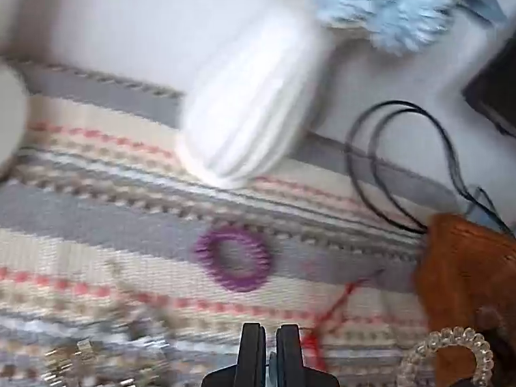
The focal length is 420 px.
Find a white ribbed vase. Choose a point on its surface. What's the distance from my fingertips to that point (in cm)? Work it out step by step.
Where the fingertips would meet: at (272, 332), depth ≈ 13.1 cm
White ribbed vase: at (256, 105), depth ≈ 26.3 cm
Ahead = object depth − fingertip depth = 26.3 − 13.1 = 13.2 cm
Right of the fingertips ≈ -1.1 cm
Down from the fingertips ≈ -11.1 cm
Distance = √(ahead² + right² + down²) = √(13.2² + (-1.1)² + (-11.1)²) = 17.3 cm
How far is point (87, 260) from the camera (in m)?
0.239
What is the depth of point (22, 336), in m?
0.192
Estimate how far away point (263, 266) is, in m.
0.304
